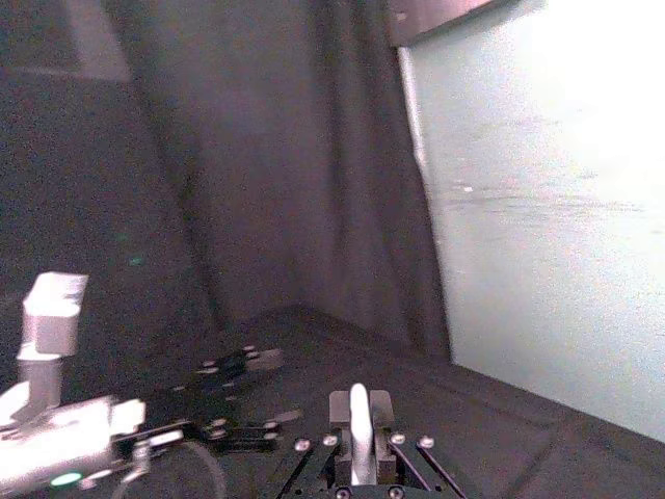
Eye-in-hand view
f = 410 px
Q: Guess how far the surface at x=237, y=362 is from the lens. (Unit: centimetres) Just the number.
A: 40.0
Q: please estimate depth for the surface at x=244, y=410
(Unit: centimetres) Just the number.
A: 54.8
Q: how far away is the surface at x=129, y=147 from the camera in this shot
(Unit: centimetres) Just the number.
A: 69.0
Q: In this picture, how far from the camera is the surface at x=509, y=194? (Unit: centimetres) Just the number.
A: 73.9
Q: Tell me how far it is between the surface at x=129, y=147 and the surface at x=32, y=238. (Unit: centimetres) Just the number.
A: 21.0
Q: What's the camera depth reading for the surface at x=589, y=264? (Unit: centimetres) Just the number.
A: 66.5
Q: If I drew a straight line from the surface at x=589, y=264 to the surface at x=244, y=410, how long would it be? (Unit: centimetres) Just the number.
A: 58.4
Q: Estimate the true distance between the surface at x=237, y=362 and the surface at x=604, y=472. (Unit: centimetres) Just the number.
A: 33.8
